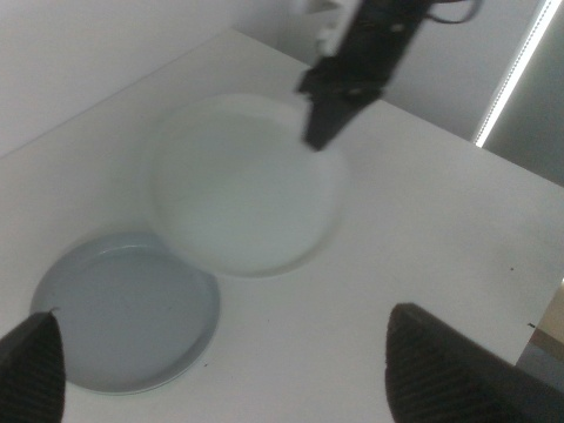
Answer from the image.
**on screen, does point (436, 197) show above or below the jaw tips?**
above

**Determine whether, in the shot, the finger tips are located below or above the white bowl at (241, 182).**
below

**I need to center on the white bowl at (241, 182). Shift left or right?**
right

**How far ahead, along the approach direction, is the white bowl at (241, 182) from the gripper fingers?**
~37.8 centimetres

